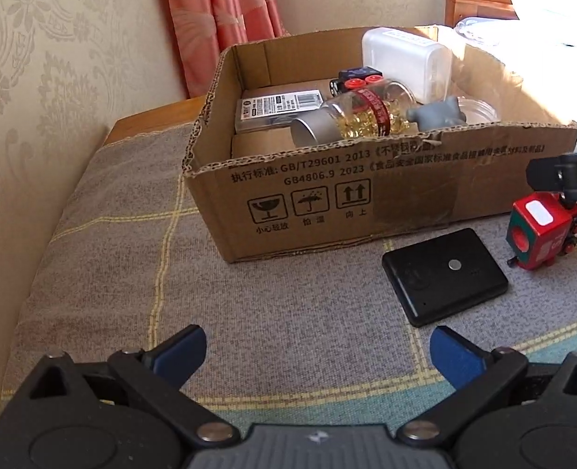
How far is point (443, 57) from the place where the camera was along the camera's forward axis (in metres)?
0.27

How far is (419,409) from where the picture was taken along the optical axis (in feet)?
0.49

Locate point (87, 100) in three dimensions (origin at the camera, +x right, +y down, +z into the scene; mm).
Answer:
(-266, -175, 379)

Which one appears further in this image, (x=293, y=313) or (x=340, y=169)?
(x=293, y=313)

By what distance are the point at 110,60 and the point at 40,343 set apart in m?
0.42

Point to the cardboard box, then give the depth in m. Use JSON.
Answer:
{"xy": [368, 193], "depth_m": 0.193}

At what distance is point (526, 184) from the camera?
7.70 inches

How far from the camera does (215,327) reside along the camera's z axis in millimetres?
201

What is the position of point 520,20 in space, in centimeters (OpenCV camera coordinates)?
(82.4, -80.2, 88.9)

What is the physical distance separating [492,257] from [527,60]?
91.1cm

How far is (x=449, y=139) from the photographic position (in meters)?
0.17

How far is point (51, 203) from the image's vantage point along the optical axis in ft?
0.99

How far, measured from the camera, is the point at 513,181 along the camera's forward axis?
192 mm

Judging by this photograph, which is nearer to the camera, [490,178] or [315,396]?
[315,396]

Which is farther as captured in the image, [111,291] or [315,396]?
[111,291]

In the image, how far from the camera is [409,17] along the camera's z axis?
3.877 feet

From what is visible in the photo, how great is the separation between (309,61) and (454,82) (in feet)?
0.55

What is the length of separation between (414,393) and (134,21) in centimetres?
68.9
